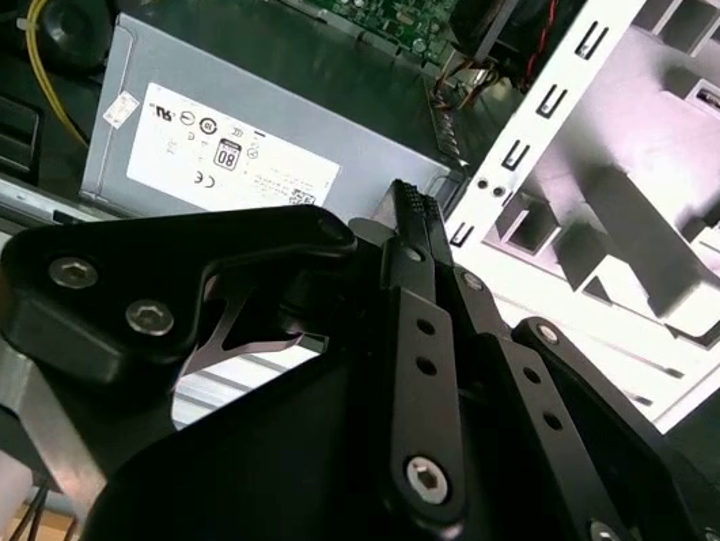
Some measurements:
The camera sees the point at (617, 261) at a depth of 14.2 in.
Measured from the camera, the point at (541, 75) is 6.9 in away.
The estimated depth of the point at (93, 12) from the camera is 12.8 in.
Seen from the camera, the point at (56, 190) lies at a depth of 8.7 in.
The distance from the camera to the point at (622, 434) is 3.8 in.
